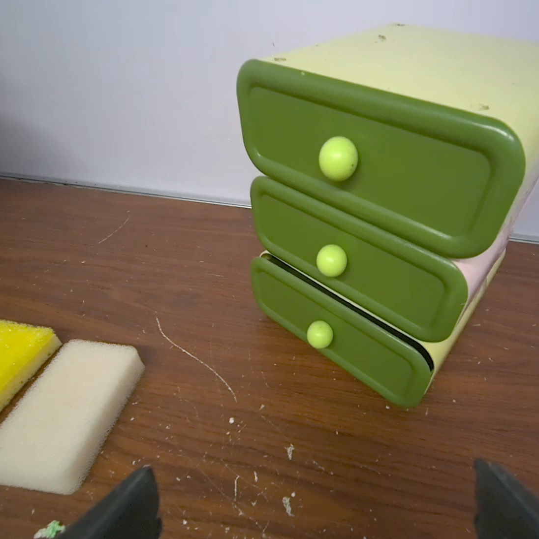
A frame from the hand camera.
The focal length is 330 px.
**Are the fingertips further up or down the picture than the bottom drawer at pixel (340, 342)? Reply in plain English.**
In the picture, the fingertips appear further down.

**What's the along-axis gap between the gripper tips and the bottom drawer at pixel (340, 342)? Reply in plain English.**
The approach-axis offset between the TCP and the bottom drawer at pixel (340, 342) is 190 mm.

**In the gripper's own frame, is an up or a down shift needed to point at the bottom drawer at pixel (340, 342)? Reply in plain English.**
For pointing at the bottom drawer at pixel (340, 342), the required vertical shift in gripper coordinates is down.

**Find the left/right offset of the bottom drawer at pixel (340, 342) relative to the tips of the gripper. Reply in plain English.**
The left-right offset of the bottom drawer at pixel (340, 342) with respect to the end effector is 33 mm right.

